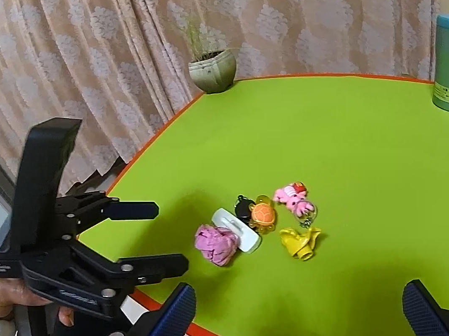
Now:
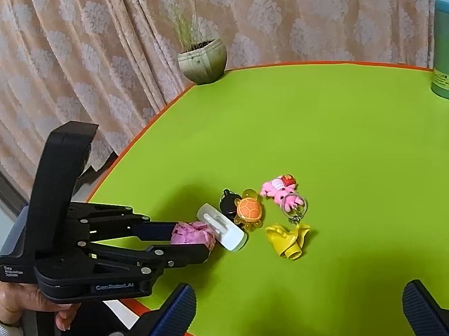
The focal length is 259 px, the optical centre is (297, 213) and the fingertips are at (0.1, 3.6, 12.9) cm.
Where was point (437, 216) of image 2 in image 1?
[436, 222]
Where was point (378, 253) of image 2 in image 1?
[382, 256]
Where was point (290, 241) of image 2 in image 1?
[302, 243]
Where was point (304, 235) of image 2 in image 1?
[315, 238]
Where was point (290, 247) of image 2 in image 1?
[302, 248]
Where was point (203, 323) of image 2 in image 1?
[218, 318]
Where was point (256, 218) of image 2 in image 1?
[270, 222]
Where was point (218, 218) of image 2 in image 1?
[234, 222]
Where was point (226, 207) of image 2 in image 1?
[241, 211]
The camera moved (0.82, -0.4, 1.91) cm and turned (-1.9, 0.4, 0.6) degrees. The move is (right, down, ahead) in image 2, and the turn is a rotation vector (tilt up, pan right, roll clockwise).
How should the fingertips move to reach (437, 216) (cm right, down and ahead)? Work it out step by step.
Same point in image 1: (436, 222)
Lens distortion: too large to triangulate
Estimated depth ≈ 21.4 cm
Right of the camera ≈ 12.8 cm
Down from the camera ≈ 0.2 cm
Offset = (right, down, depth) - fingertips = (12.8, 0.2, 21.4) - (0.1, 3.6, 12.9) = (12.7, -3.4, 8.5) cm
Between the fingers? no
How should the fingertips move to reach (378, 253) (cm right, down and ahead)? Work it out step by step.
Same point in image 1: (382, 256)
Lens distortion: small
Without the rotation = (382, 256) rotated by (1.9, -0.4, -0.6) degrees = (380, 246)
Disparity in y = 246 - 253 = -7 px, too small to triangulate
Estimated depth ≈ 20.5 cm
Right of the camera ≈ 6.6 cm
Down from the camera ≈ 3.3 cm
Offset = (right, down, depth) - fingertips = (6.6, 3.3, 20.5) - (0.1, 3.6, 12.9) = (6.5, -0.3, 7.6) cm
Between the fingers? no
